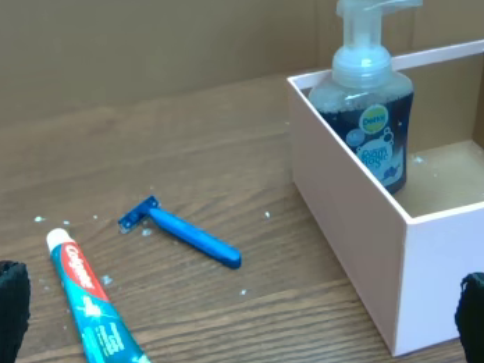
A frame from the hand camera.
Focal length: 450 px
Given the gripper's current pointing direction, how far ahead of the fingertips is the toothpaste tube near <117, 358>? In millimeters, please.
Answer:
about 109 mm
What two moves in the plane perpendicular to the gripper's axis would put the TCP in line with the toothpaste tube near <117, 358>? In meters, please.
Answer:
0.073 m left, 0.167 m down
